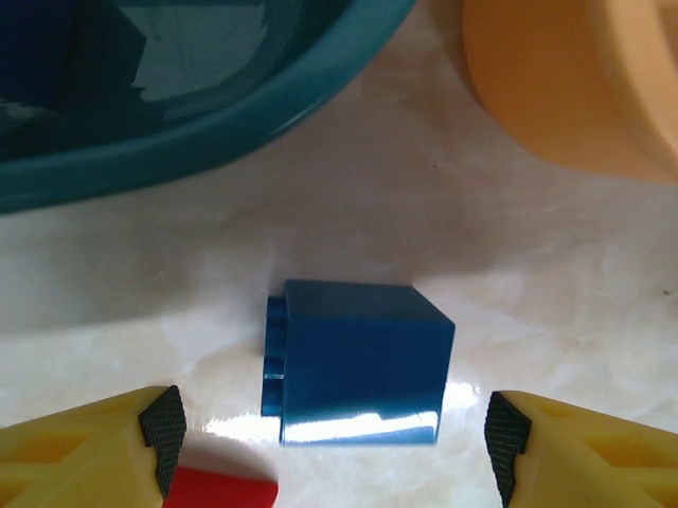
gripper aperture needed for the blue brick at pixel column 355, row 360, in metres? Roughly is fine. 0.04 metres
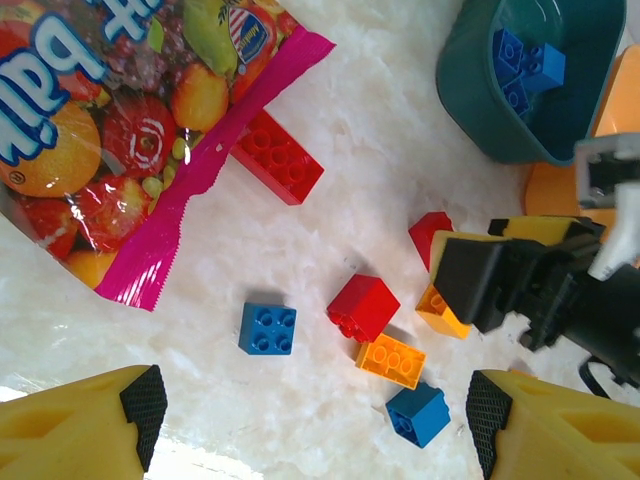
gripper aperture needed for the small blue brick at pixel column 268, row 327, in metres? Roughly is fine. 0.04 metres
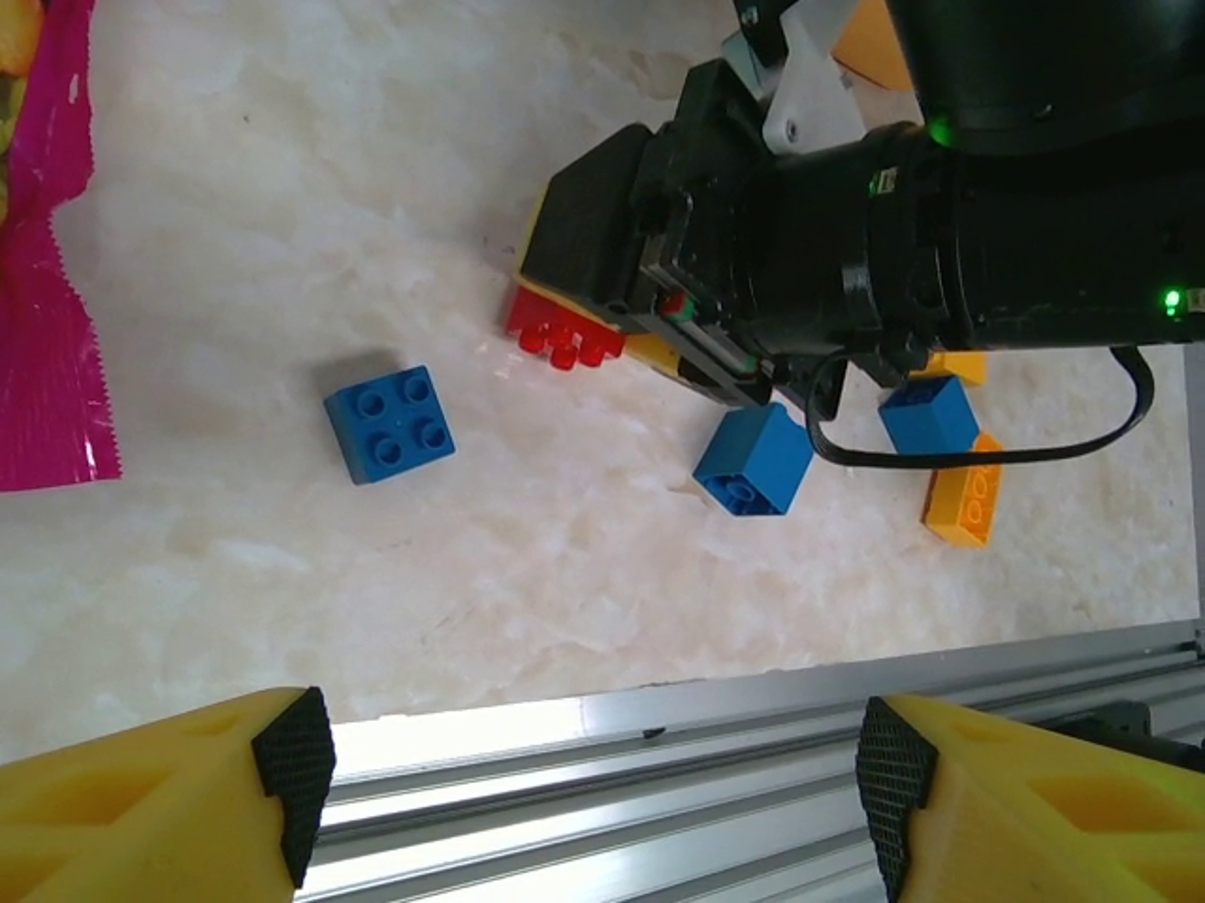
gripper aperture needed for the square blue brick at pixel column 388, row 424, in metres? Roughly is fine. 0.04 metres
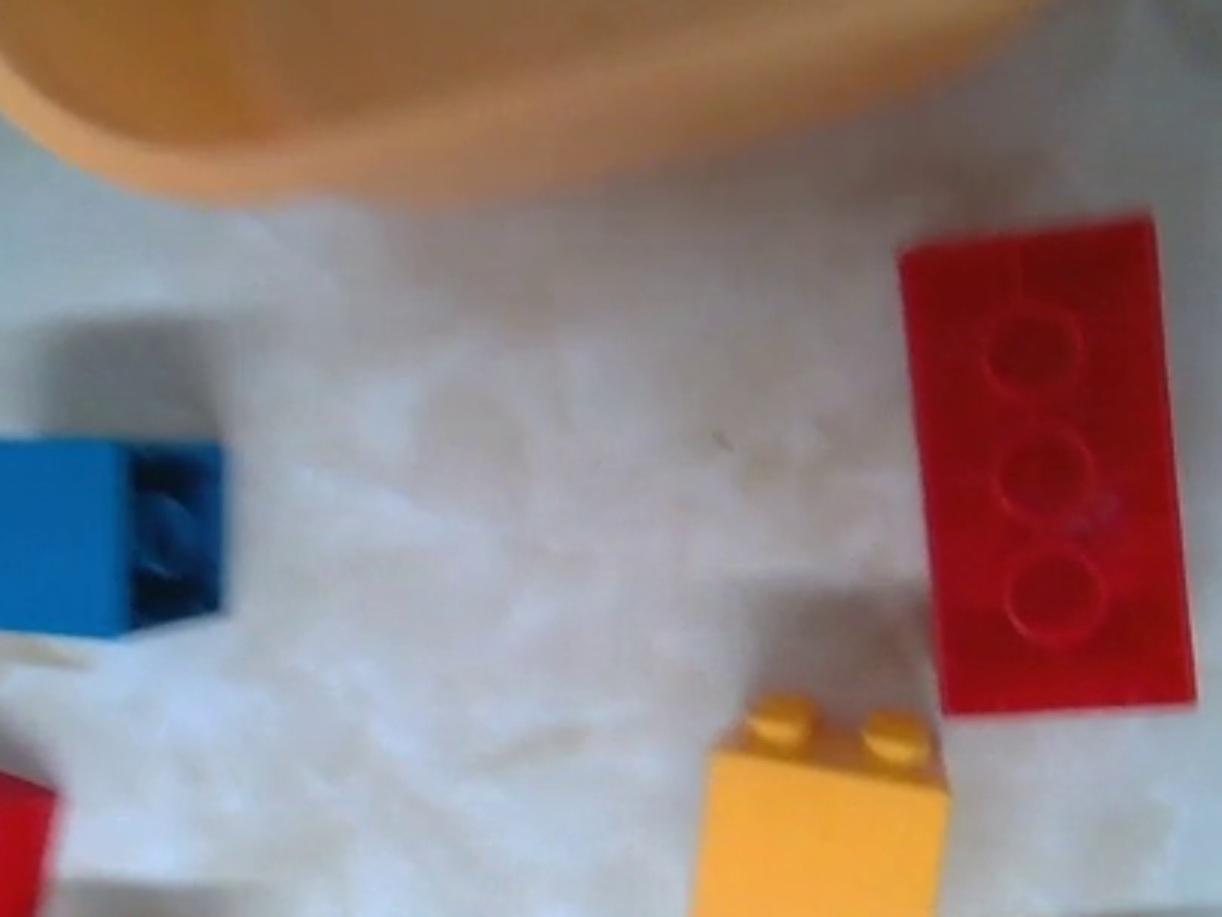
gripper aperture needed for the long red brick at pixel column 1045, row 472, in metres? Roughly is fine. 0.03 metres
